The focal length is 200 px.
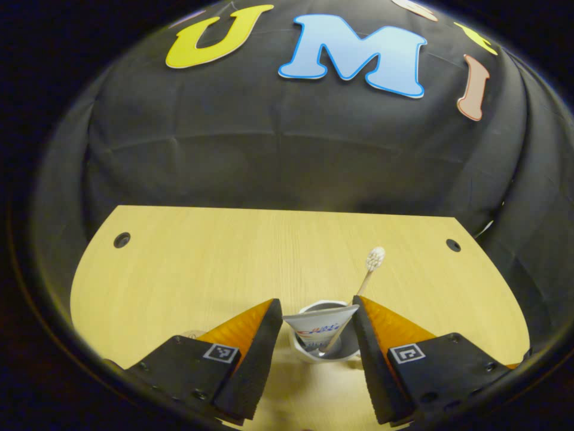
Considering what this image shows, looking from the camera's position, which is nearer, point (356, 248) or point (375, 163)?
point (356, 248)

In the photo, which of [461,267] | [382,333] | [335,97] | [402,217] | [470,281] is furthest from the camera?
[402,217]

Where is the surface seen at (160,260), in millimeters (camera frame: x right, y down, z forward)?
(-254, 95, 303)

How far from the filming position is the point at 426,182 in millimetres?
512

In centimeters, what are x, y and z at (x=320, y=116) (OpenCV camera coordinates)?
(8.0, -30.7, 44.7)

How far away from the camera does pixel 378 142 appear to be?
1.529ft

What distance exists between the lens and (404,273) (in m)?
0.31

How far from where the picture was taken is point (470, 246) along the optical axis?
368mm

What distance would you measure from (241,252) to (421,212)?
0.64m

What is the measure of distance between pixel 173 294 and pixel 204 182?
42.9 centimetres

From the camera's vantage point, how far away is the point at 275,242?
379mm

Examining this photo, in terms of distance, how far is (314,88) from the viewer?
400 mm

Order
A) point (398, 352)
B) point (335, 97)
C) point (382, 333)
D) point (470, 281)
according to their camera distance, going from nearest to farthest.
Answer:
point (398, 352)
point (382, 333)
point (470, 281)
point (335, 97)

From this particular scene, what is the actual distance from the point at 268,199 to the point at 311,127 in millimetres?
285

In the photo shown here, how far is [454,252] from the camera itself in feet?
1.14

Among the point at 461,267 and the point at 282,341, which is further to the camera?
the point at 461,267

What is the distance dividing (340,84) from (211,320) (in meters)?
0.64

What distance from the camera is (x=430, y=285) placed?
0.27 metres

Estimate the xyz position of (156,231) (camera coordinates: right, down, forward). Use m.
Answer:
(-0.312, 0.040, 0.371)

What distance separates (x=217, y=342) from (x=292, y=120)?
1.766 feet

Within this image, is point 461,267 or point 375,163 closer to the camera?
point 461,267

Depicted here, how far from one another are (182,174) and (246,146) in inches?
9.84

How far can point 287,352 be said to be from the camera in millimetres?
193
